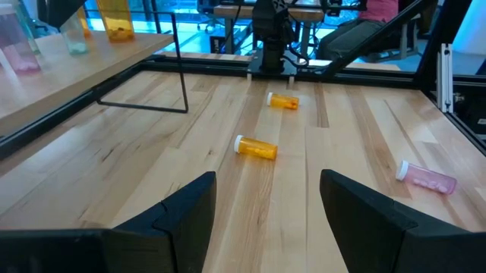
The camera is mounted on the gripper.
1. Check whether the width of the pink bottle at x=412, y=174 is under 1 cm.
No
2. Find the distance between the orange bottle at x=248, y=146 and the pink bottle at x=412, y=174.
Approximately 22.6 cm
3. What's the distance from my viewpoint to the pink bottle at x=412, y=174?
Approximately 32.4 cm
